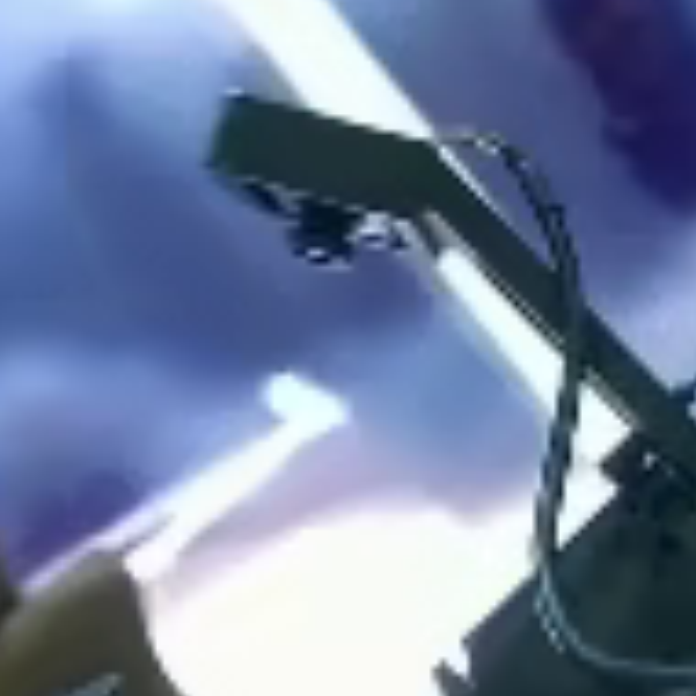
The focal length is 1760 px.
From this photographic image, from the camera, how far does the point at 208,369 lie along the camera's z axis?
1.405 ft

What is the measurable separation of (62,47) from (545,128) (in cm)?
13.9

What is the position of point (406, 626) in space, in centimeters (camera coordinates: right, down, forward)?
(1.4, 6.5, 40.9)

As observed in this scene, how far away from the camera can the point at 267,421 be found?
42.6 centimetres

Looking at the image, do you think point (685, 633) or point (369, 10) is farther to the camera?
point (369, 10)

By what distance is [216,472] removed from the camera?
41.5 cm

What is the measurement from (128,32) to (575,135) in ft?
0.431

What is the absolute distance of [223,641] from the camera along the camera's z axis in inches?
15.50

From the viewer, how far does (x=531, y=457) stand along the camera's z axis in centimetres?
44.4

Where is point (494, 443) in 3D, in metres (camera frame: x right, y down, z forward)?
(0.037, 0.024, 0.443)

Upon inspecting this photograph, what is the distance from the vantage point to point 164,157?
1.499 ft

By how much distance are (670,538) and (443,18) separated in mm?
260

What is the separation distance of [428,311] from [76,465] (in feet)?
0.346

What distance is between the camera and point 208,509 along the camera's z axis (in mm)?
409

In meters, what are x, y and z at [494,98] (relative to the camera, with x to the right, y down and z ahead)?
(0.042, -0.071, 0.509)

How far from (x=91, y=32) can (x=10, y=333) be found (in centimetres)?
9.6

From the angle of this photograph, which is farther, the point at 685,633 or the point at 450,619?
the point at 450,619

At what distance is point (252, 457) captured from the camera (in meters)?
0.419

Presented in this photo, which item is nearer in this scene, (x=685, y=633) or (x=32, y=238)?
(x=685, y=633)

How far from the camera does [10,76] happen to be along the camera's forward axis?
1.492 ft

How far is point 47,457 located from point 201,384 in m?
0.043
